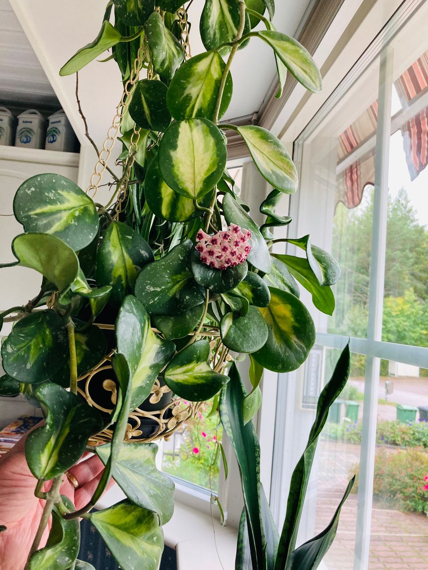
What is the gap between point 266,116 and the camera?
1.03m

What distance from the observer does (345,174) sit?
0.86m

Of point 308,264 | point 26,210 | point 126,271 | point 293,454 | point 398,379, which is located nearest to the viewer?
point 26,210

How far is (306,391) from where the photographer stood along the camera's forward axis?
38.9 inches

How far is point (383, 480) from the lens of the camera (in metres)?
0.64

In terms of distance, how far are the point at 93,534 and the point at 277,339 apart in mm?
1488

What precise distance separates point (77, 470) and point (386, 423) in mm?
602

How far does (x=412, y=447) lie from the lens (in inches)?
23.2

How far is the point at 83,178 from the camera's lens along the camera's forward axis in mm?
1587

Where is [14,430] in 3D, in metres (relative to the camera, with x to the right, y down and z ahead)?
(-0.83, 0.61, 1.68)

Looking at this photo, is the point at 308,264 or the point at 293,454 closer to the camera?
the point at 308,264

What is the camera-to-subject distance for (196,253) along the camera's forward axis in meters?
0.32

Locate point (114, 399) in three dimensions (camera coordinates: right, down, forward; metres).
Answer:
(-0.10, 0.11, 0.39)

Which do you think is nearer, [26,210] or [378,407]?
[26,210]

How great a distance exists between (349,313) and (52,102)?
178cm

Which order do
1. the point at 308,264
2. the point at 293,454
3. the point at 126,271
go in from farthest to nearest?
the point at 293,454
the point at 308,264
the point at 126,271

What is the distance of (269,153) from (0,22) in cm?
159

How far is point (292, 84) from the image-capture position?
84cm

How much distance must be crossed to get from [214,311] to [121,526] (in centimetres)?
20

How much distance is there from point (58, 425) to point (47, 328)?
9 centimetres

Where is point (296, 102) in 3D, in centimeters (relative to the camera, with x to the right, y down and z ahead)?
(18, -40, 88)

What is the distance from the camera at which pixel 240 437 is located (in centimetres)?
44

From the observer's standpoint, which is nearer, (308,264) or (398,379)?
(308,264)
